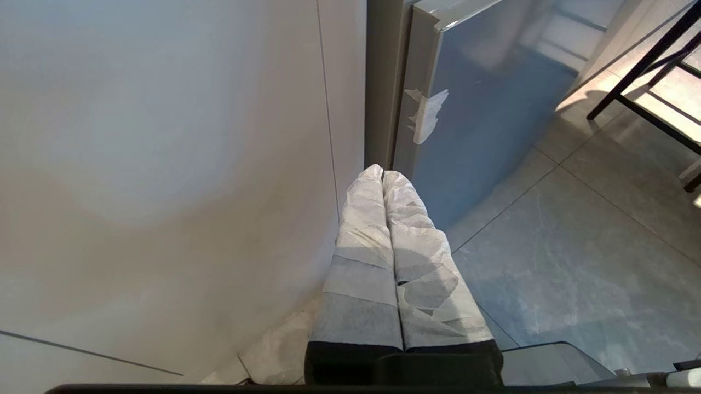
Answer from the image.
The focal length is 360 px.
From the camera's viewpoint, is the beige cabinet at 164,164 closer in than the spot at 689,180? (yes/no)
yes
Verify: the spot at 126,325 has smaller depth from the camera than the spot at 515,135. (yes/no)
yes
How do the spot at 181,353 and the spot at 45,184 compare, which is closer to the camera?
the spot at 45,184
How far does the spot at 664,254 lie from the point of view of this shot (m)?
1.091 metres
